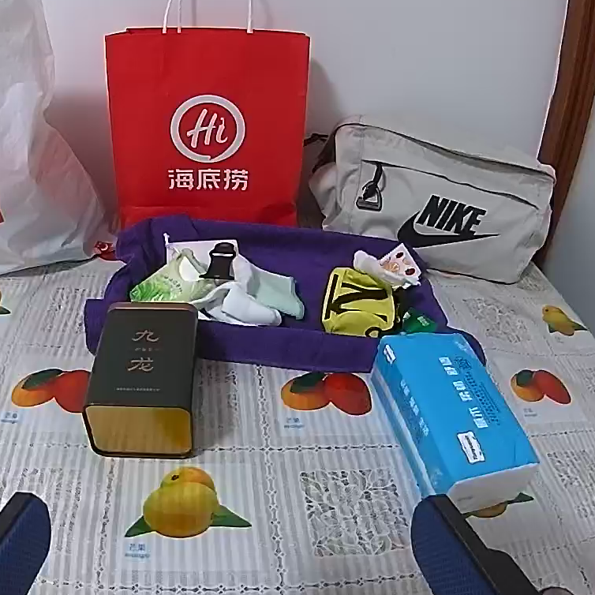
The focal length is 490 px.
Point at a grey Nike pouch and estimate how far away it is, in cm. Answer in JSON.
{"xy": [437, 205], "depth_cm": 55.4}
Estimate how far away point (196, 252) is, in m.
0.52
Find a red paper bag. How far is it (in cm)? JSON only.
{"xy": [208, 126], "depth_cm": 50.6}
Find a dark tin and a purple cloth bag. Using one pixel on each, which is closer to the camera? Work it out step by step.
Dark tin: at (145, 379), depth ≈ 35.0 cm
Purple cloth bag: at (287, 351), depth ≈ 44.5 cm
Depths: 35.0 < 44.5
Closer to the camera: dark tin
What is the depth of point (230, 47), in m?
0.44
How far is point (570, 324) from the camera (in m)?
0.55
